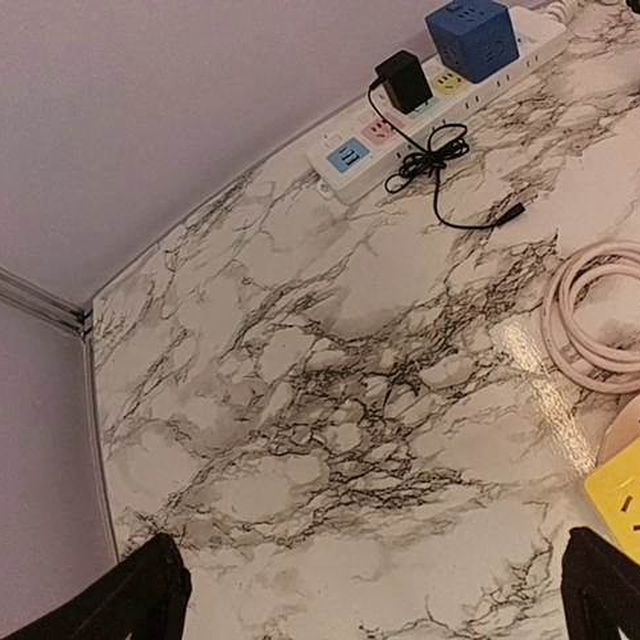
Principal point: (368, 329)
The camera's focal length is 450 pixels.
Question: With x right, y down, z forward as the camera axes, give the position of the long white power strip relative to the gripper's fingertips in cm.
Answer: [-1.3, -21.7, 30.5]

